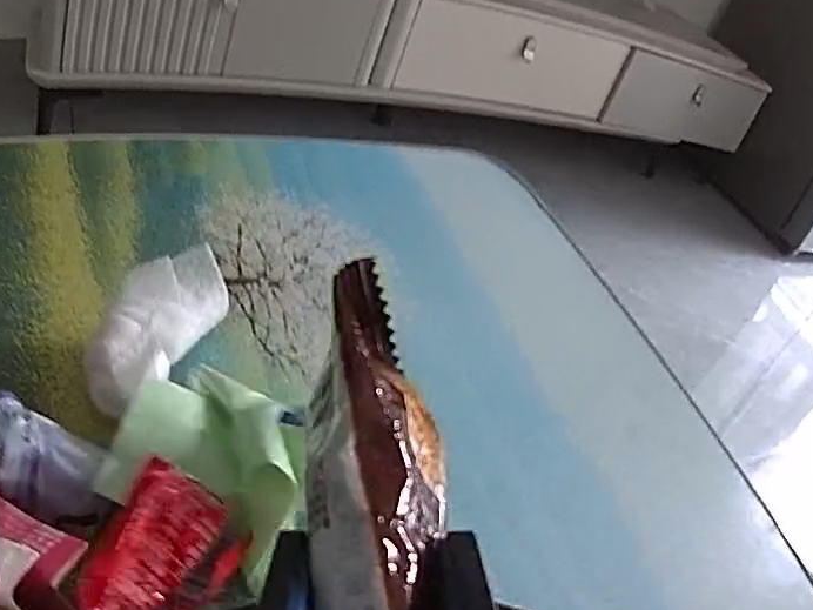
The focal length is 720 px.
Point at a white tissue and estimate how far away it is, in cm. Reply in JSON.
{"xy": [152, 336], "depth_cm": 24.5}
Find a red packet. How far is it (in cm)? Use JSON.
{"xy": [152, 581], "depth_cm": 17.1}
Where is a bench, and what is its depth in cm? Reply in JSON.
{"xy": [565, 394], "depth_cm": 32.8}
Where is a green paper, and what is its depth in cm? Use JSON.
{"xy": [222, 441], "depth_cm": 21.6}
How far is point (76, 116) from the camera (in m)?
1.196
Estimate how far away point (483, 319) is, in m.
0.350
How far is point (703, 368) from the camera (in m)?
1.256
